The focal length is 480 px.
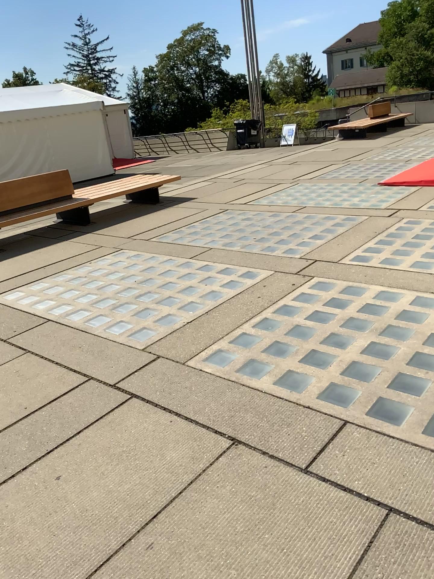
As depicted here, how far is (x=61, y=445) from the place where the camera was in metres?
2.40

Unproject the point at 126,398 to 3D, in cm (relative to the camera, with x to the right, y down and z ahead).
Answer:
(-51, 66, 275)

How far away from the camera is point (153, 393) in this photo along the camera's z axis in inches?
109

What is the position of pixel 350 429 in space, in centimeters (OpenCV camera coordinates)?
(62, 68, 223)

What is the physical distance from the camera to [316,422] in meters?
2.32

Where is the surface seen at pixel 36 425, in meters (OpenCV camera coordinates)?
(-0.97, 0.76, 2.59)

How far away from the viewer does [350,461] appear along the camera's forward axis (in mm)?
2055

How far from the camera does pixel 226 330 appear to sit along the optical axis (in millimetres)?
3434

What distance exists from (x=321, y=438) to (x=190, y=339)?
1.36m

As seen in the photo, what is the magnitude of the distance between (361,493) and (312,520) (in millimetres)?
240

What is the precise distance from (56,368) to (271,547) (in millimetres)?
1952

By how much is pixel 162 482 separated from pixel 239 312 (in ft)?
5.99

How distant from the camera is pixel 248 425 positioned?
2.37 meters

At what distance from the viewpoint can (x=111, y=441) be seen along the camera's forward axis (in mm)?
2387

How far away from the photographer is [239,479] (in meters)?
2.05

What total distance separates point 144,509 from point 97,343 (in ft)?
5.44

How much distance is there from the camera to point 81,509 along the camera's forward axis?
1.99m
